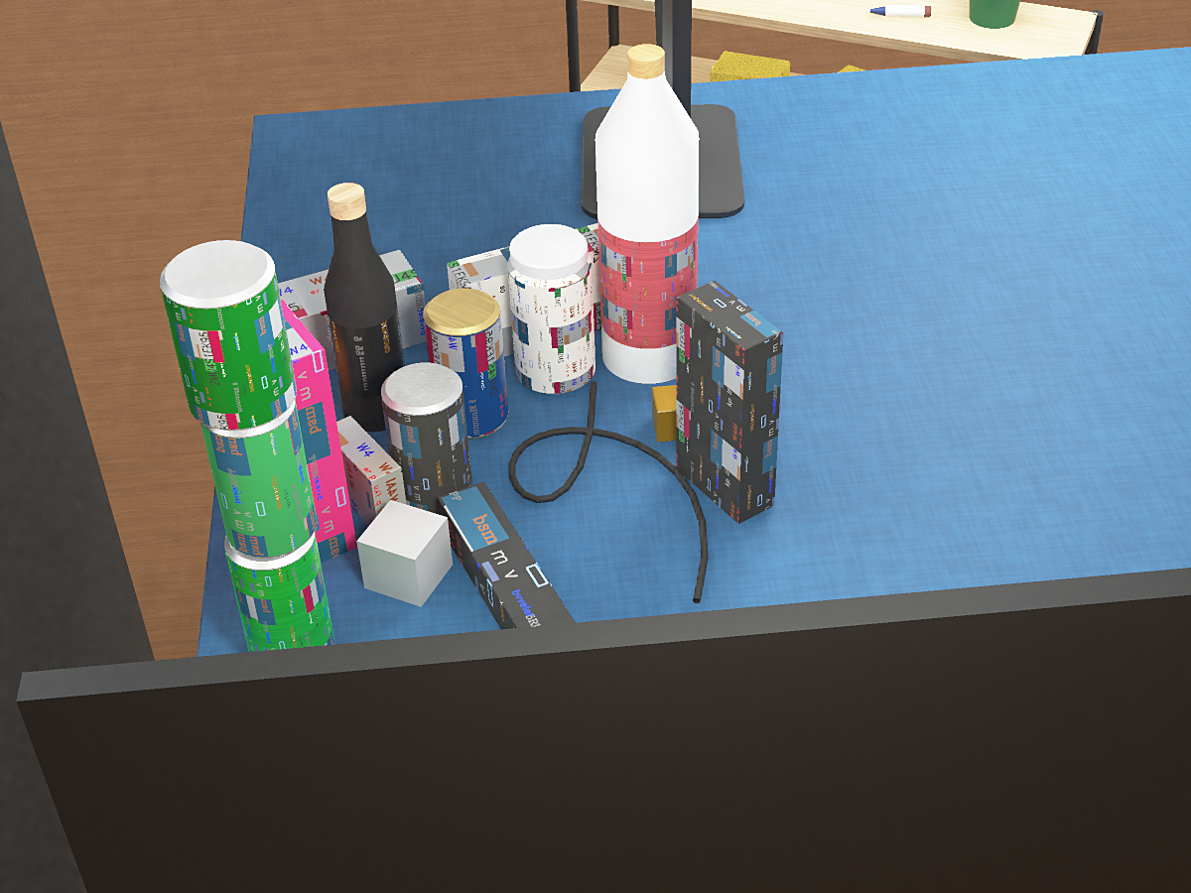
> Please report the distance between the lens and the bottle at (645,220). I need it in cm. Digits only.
147
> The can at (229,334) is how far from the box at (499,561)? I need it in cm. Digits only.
34
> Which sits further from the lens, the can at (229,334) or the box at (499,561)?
box
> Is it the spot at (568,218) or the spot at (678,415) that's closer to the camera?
spot at (678,415)
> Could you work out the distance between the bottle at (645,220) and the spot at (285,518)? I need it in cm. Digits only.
43
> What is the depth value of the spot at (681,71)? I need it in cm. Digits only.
177
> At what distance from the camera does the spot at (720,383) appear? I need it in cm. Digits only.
138
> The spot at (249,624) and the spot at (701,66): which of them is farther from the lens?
spot at (701,66)
